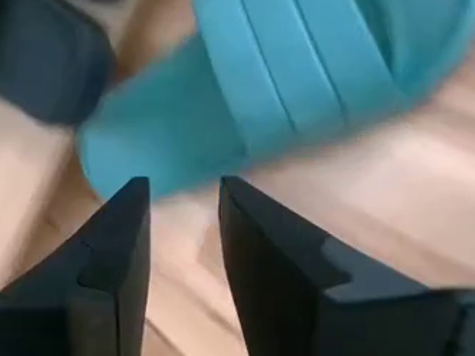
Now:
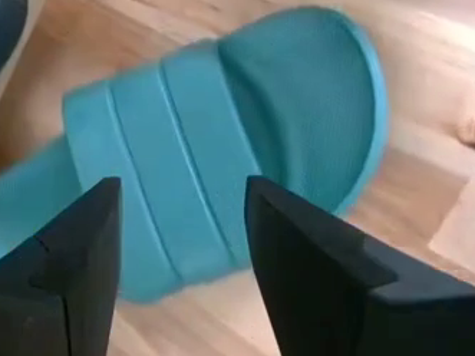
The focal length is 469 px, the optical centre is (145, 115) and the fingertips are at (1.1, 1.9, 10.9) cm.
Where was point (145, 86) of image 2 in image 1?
out of view
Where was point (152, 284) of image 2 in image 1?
[271, 134]
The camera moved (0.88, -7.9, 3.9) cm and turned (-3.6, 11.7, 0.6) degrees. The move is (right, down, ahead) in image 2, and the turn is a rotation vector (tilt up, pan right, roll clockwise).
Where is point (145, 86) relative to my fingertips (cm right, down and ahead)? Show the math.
In image 1: out of view, so can't triangulate
Depth: about 19.9 cm
Right of the camera = (x - centre x) * depth / focal length = (145 - 145) * 19.9 / 469 = 0.0 cm
Down from the camera = (y - centre y) * depth / focal length = (86 - 115) * 19.9 / 469 = -1.2 cm
From the fingertips = (right, down, depth) - fingertips = (0.0, -1.2, 19.9) - (1.1, 1.9, 10.9) = (-1.1, -3.1, 9.0) cm
If I closed now, would that point be between the fingertips? no
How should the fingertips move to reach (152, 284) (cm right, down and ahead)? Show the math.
In image 1: (271, 134)
Lens distortion: small
Corrected for the turn = (271, 134) rotated by (3.6, -11.7, -0.6) degrees = (172, 103)
Parallax in y = 103 - 284 = -181 px
Pixels from centre = 103 - 115 = -12 px
Depth = (focal length * move down - pixels from centre * move ahead) / parallax = (469 * (-7.9) - (-12) * 3.9) / (-181) = (-3705.1 - (-46.8)) / (-181) = -3658.3 / (-181) = 20.2 cm
Right of the camera = (x - centre x) * depth / focal length = (152 - 145) * 20.2 / 469 = 0.3 cm
Down from the camera = (y - centre y) * depth / focal length = (284 - 115) * 20.2 / 469 = 7.3 cm
From the fingertips = (right, down, depth) - fingertips = (0.3, 7.3, 20.2) - (1.1, 1.9, 10.9) = (-0.8, 5.4, 9.3) cm
If I closed now, would that point be between the fingertips? no
